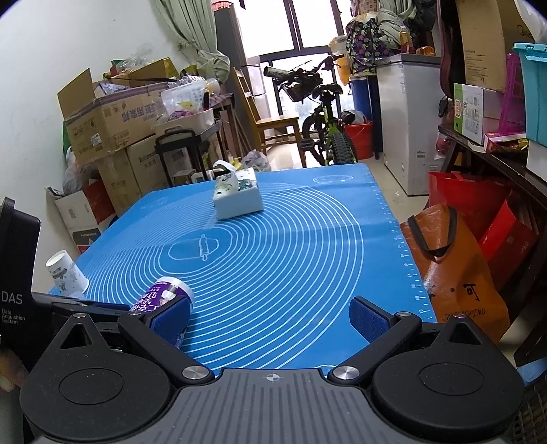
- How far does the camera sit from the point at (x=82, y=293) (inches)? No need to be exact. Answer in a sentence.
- The point at (x=82, y=293) appears at a camera distance of 14 inches.
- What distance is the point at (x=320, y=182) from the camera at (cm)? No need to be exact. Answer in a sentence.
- The range from the camera to the point at (x=320, y=182) is 54 centimetres.
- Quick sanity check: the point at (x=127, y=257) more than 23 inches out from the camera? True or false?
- False
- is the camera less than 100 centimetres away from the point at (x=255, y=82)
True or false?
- False
